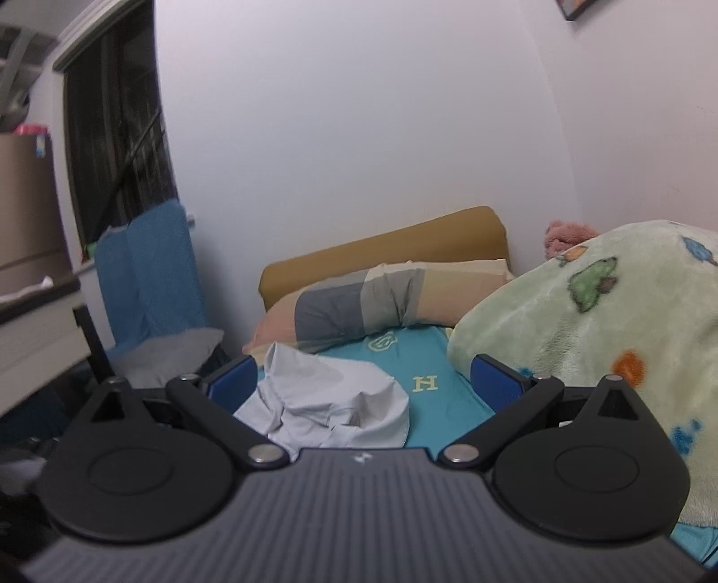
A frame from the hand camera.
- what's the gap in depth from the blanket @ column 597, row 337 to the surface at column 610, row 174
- 50.1 cm.
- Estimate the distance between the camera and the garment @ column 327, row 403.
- 42.1 cm.
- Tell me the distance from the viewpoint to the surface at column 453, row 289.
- 73.0 cm.
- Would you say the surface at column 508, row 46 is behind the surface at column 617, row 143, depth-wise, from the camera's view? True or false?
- True.
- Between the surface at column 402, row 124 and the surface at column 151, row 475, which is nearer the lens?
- The surface at column 151, row 475.
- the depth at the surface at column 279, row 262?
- 114.9 cm.
